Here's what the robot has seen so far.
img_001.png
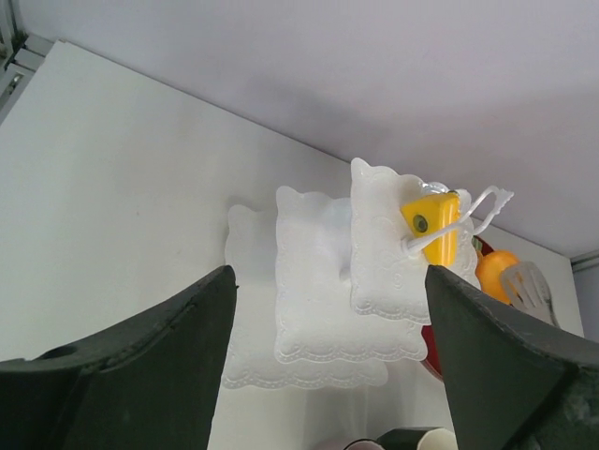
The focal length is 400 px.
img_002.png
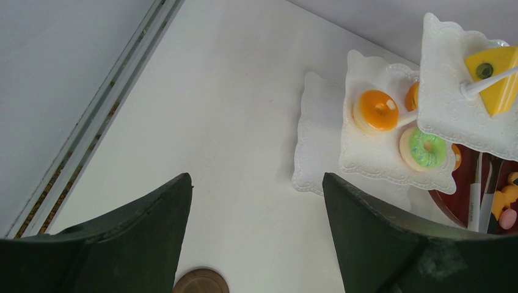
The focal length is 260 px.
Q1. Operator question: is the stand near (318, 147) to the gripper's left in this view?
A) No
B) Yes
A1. A) No

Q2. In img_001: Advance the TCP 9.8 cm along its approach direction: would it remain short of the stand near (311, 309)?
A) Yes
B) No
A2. A) Yes

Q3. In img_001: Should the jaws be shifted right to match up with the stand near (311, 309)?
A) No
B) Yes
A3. A) No

